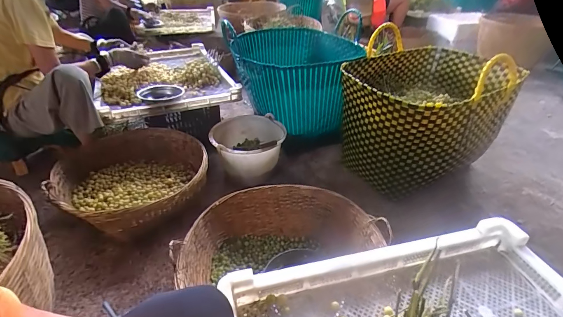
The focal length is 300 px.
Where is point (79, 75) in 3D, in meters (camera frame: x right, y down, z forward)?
(-0.714, -0.294, 1.083)

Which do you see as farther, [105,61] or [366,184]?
[105,61]

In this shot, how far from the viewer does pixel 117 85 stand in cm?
141.9

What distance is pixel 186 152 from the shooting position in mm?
1258

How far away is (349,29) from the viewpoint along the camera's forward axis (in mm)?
2475

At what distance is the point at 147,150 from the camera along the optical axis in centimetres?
130.3

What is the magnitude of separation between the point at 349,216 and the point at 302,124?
53.6 cm

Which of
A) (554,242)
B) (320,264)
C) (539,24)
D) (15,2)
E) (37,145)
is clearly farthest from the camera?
(539,24)

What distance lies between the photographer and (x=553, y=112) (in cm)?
172.9

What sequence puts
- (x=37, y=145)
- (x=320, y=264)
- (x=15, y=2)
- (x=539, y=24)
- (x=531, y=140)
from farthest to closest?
(x=539, y=24)
(x=531, y=140)
(x=37, y=145)
(x=15, y=2)
(x=320, y=264)

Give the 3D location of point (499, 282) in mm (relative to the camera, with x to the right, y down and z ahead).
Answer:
(401, 227, 550)

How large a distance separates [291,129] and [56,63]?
933mm

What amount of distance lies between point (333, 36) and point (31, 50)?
4.109ft

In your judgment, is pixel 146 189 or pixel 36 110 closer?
pixel 146 189

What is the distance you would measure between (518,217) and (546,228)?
0.277 feet

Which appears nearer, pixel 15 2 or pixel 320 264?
pixel 320 264

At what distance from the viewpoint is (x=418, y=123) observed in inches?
37.23

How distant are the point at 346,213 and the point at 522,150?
3.685 ft

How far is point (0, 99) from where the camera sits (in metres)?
1.22

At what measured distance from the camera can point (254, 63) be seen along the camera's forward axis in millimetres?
1227

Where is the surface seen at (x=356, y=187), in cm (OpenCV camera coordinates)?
(31.4, 12.0, 127.0)

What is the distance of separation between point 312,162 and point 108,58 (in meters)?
1.05

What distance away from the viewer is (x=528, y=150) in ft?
4.74
